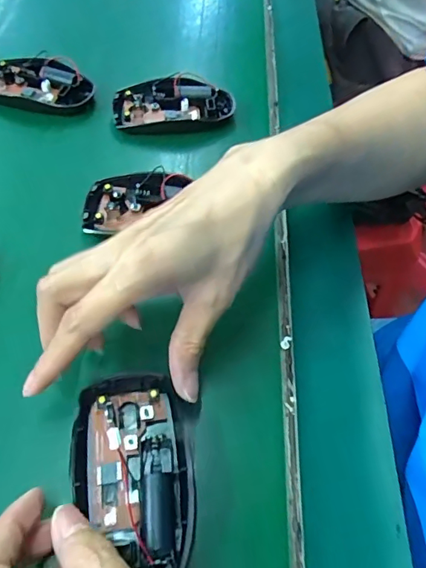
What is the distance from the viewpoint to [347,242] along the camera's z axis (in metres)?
0.349

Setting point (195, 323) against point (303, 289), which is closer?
point (195, 323)

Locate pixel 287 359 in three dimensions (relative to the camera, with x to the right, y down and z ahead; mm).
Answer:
(46, 46, 300)

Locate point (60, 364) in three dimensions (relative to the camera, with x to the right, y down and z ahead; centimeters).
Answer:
(-7.6, 3.9, 23.5)

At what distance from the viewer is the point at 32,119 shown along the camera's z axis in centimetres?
39.8

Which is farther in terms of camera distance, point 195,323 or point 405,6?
point 405,6

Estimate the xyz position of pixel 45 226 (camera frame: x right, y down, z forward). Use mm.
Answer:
(-130, -45, 358)

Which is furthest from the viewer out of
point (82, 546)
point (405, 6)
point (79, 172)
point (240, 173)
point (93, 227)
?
point (405, 6)

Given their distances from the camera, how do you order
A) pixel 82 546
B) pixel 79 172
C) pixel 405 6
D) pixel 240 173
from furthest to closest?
1. pixel 405 6
2. pixel 79 172
3. pixel 240 173
4. pixel 82 546

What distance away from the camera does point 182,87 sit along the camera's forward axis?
1.314 feet

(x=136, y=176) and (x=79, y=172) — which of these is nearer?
(x=136, y=176)

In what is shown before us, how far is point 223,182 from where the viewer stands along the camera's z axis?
0.243m

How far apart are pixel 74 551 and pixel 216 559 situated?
0.075 m

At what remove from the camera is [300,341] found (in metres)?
0.319

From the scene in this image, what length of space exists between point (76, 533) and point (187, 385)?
83 mm

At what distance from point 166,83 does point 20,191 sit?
0.156 meters

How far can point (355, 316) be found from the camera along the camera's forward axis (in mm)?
329

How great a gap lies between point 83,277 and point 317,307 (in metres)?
0.167

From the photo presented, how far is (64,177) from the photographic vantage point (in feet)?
1.269

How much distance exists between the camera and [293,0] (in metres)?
0.549

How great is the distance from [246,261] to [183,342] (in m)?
0.054

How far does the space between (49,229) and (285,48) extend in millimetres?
375

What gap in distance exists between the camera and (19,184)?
0.374 meters
